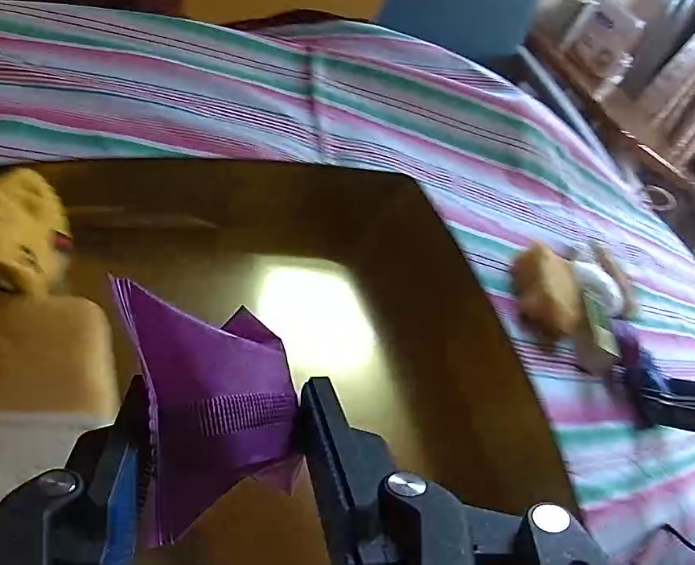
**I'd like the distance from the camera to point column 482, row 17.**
Roughly 95.2 cm.

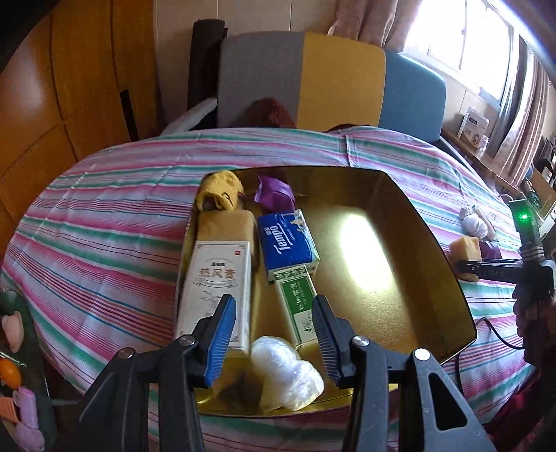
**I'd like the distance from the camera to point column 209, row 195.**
Roughly 23.2 cm.

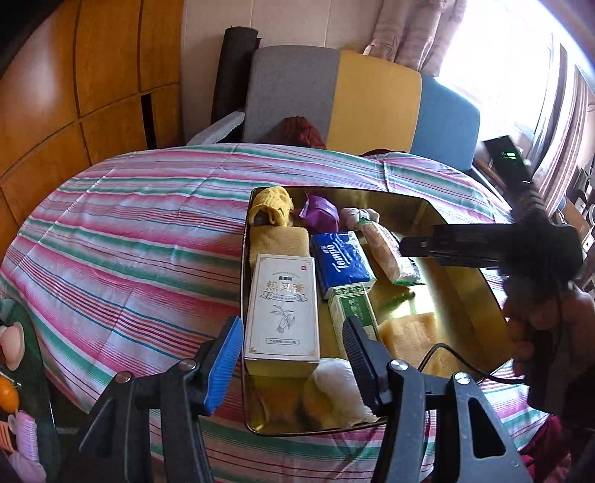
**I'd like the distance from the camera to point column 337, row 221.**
Roughly 27.9 cm.

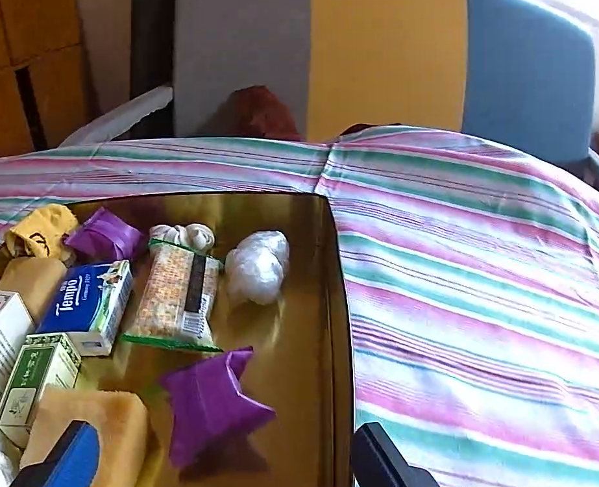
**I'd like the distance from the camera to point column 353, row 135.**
Roughly 59.3 cm.

